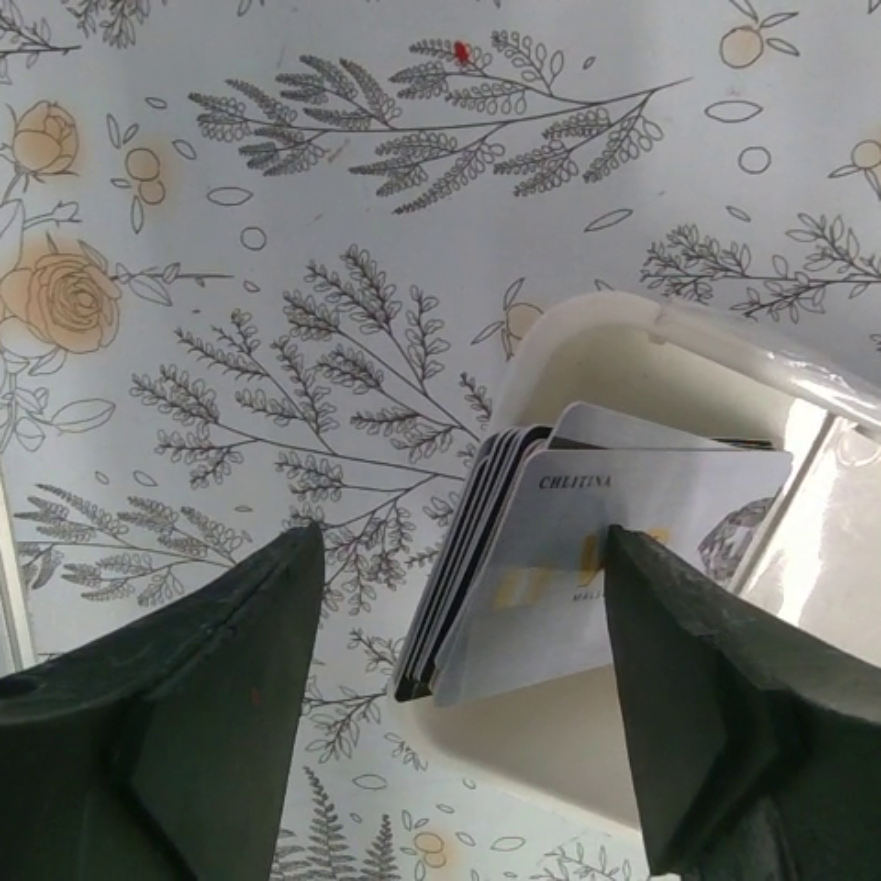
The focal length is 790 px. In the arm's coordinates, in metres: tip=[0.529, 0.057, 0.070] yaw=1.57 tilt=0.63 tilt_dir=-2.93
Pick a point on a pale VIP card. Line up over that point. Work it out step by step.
Pale VIP card: at (531, 637)
Going straight down, the gripper lands at: (467, 548)
Gap right in the picture ≈ 0.013 m
Gap up in the picture ≈ -0.015 m
Picture right, in the arm's axes = (cos(yaw), sin(yaw)) = (cos(1.57), sin(1.57)) = (0.001, 1.000)
Picture up, in the arm's axes = (-sin(yaw), cos(yaw)) = (-1.000, 0.001)
Move = gap right × picture right + gap up × picture up = 0.013 × (0.001, 1.000) + (-0.015) × (-1.000, 0.001) = (0.015, 0.013) m
Target = tip + move = (0.529, 0.057) + (0.015, 0.013) = (0.544, 0.070) m
Length of the move = √(0.015² + 0.013²) = 0.01985 m
Lined up already (within 0.02 m)? 0.01985 < 0.02, so yes
